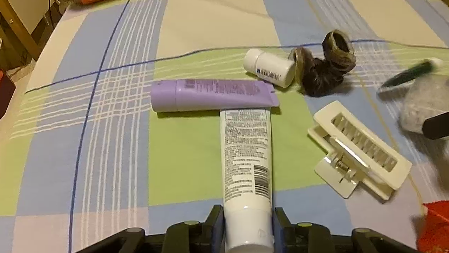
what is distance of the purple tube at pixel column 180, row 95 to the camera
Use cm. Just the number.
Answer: 21.2
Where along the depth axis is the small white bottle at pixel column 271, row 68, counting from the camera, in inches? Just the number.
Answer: 9.4
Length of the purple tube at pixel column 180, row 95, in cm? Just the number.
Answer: 11.1
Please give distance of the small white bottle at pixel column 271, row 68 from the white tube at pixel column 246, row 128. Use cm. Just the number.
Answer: 7.2
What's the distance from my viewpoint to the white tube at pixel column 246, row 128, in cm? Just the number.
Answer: 20.3
